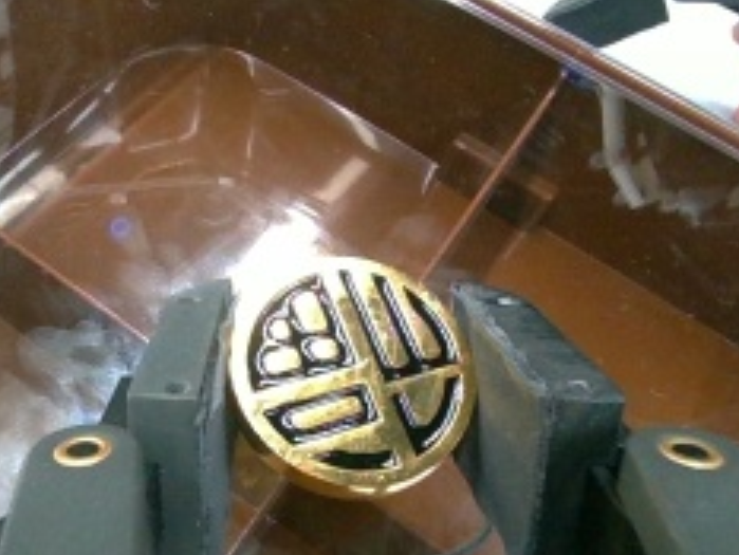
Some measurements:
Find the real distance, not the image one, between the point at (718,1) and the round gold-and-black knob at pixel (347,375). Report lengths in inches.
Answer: 8.5
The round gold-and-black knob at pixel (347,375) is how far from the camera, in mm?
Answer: 92
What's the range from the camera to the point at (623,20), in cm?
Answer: 26.4
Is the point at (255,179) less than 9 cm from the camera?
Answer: No.
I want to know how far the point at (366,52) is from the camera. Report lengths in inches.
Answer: 8.4
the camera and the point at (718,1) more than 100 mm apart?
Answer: Yes.
